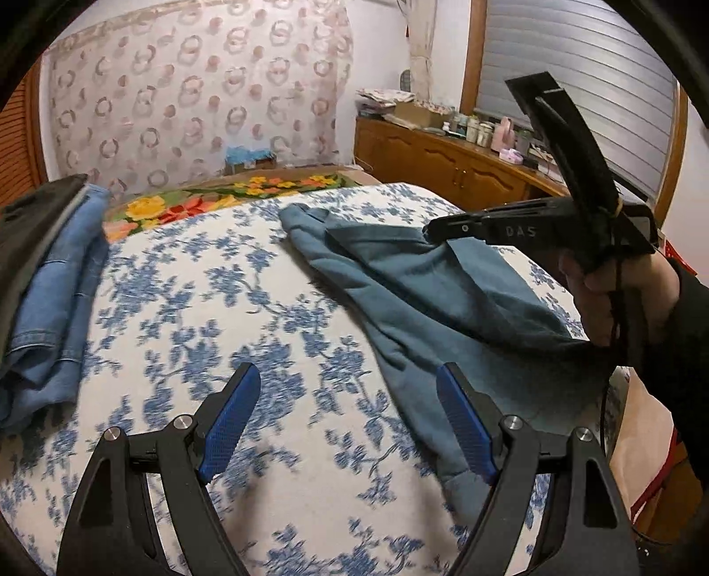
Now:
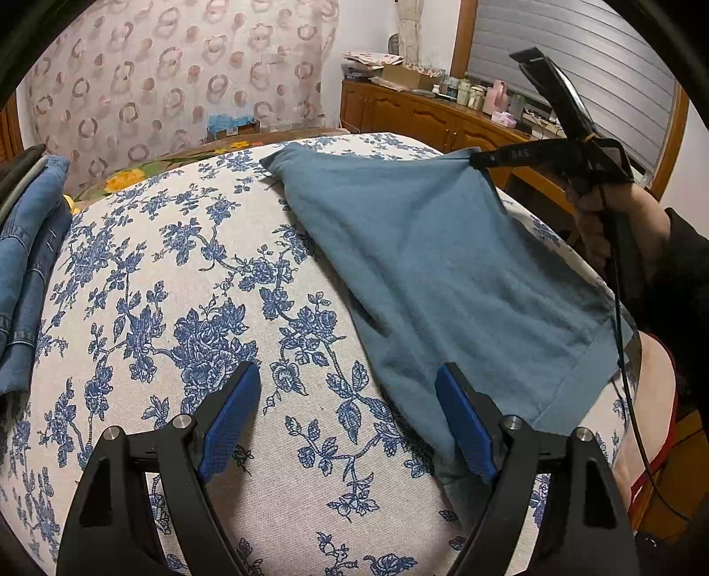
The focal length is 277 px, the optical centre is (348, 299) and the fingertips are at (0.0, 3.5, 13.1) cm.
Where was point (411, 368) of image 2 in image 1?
[422, 392]
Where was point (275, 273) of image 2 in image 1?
[313, 319]
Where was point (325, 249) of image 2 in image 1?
[355, 302]
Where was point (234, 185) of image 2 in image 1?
[269, 235]
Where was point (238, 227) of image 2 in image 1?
[277, 276]
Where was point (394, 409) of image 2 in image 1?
[408, 425]
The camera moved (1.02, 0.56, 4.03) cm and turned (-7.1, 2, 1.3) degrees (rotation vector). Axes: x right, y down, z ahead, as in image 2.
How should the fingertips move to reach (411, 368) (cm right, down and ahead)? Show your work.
Match in image 1: (422, 392)
Lens distortion: too large to triangulate
Depth by eye ≈ 11.7 cm
Right of the camera ≈ 2.8 cm
Down from the camera ≈ 3.0 cm
From the fingertips = (right, down, depth) − fingertips = (2.8, 3.0, 11.7) − (0.0, 3.5, 13.1) = (2.8, -0.5, -1.4) cm
Would closing now pinch that exact spot? maybe
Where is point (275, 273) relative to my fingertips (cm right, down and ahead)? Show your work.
Match in image 1: (313, 319)
Lens distortion: small
With the camera's turn undone = (313, 319) rotated by (7.1, -2, -1.3) degrees = (303, 286)
Disparity in x = 303 − 275 = 28 px
Pixels from centre = 303 − 348 = -45 px
Depth = (focal length × move right − pixels from centre × move ahead) ÷ disparity = (277 × 1.02 − (-45) × 4.03) ÷ 28 = (282.54 − (-181.35)) ÷ 28 = 463.89 ÷ 28 = 16.6 cm
Right of the camera = (x − centre x) × depth ÷ focal length = (275 − 348) × 16.6 ÷ 277 = -4.4 cm
Down from the camera = (y − centre y) × depth ÷ focal length = (273 − 299) × 16.6 ÷ 277 = -1.6 cm
From the fingertips = (right, down, depth) − fingertips = (-4.4, -1.6, 16.6) − (0.0, 3.5, 13.1) = (-4.4, -5.1, 3.5) cm
Would closing now pinch that exact spot? no
